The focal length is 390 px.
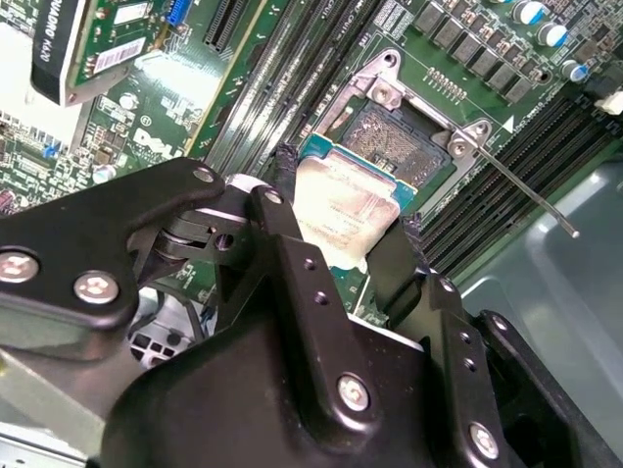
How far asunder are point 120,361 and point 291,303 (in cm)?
3.0

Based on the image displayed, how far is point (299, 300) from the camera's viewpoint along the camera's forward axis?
2.90 inches

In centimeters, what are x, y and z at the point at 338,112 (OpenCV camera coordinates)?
(1.3, -5.7, 18.3)

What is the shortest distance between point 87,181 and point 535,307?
244 mm

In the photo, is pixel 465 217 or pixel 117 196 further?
pixel 465 217

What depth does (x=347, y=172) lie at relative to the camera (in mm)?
138

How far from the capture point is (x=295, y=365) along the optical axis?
0.066 metres

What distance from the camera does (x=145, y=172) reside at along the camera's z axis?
93 millimetres

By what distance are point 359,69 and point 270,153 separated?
0.058 metres

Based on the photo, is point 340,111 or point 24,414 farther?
point 340,111

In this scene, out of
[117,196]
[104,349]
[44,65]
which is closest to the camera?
[104,349]

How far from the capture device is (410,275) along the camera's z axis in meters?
0.128

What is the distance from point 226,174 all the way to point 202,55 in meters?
0.057

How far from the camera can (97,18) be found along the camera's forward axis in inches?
4.10

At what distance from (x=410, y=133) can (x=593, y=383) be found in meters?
0.128

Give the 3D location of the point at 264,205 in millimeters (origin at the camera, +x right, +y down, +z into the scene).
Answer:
(-12, -8, 104)

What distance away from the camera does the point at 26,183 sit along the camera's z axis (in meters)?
0.215

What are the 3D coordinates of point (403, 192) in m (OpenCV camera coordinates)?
(0.034, -0.015, 0.145)

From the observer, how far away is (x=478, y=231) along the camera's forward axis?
0.215 metres

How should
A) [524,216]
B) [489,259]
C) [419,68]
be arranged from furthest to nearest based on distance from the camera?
[489,259] → [524,216] → [419,68]

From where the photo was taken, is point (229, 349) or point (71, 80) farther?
point (71, 80)

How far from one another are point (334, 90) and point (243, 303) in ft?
0.396

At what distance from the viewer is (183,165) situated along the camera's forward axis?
0.340ft
